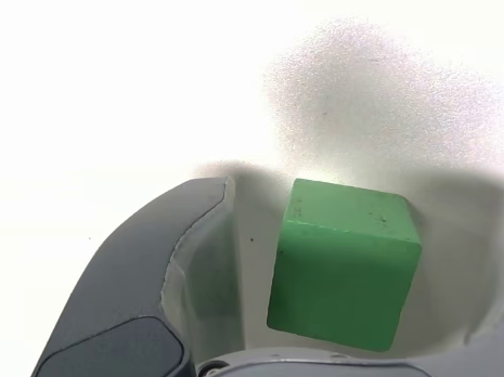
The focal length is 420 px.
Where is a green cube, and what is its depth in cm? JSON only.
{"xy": [341, 269], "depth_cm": 12.4}
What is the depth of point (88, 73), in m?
0.160
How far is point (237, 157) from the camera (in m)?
0.160
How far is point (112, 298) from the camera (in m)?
0.081
